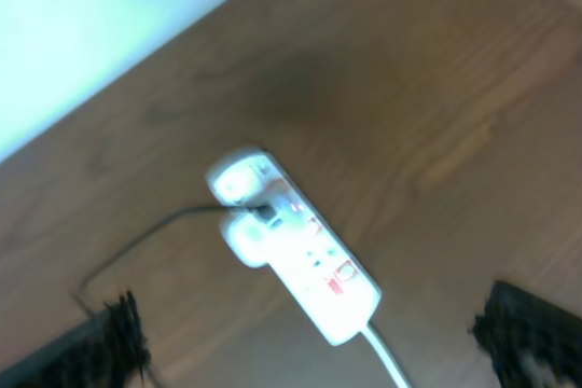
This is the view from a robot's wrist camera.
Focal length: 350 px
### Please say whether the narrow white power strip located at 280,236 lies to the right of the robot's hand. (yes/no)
no

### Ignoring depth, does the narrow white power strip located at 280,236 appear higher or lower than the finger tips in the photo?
higher

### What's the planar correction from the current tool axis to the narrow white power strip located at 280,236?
1.7 centimetres left; 9.9 centimetres down

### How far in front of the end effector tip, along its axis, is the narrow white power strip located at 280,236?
20.4 centimetres

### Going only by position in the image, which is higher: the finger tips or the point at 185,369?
the finger tips

